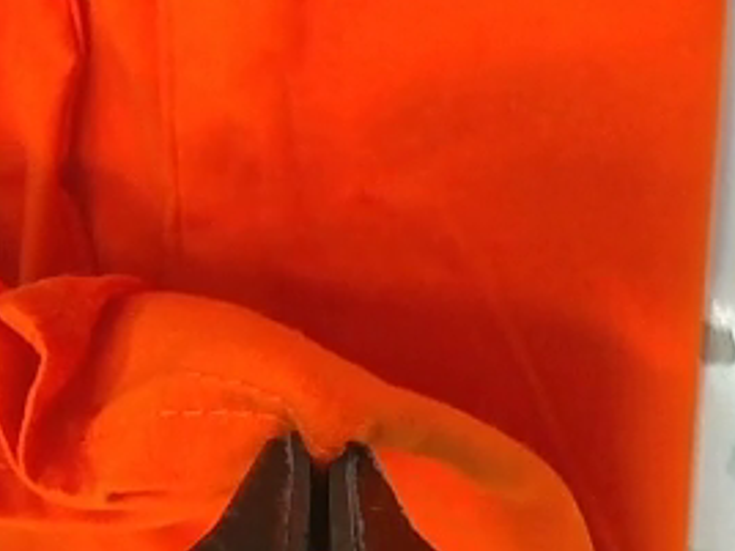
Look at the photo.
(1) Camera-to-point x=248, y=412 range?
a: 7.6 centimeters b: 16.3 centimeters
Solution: b
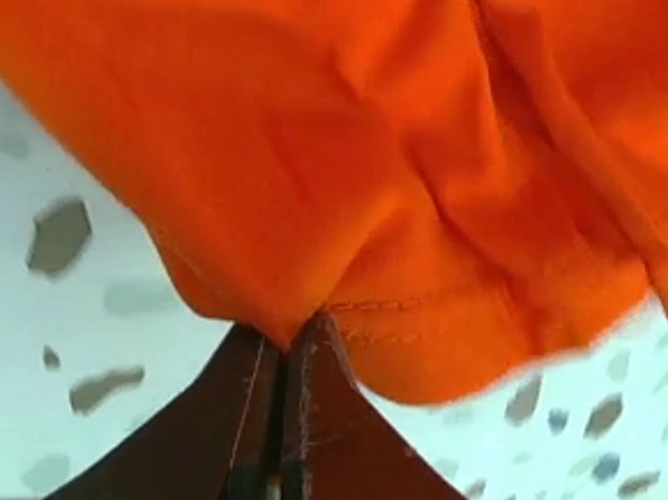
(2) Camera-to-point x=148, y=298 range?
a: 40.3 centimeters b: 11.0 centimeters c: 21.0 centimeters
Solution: c
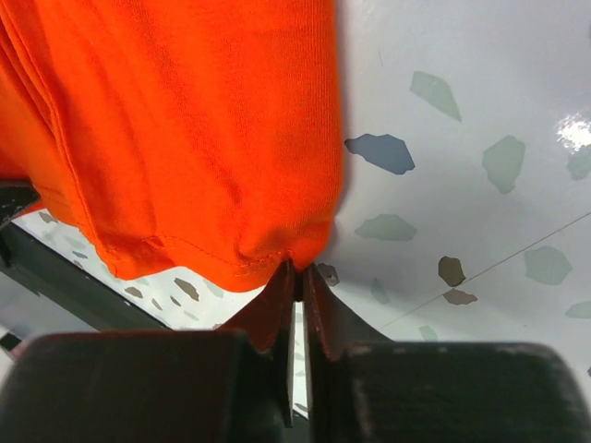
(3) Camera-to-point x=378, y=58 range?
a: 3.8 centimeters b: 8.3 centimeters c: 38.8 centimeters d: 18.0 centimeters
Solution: b
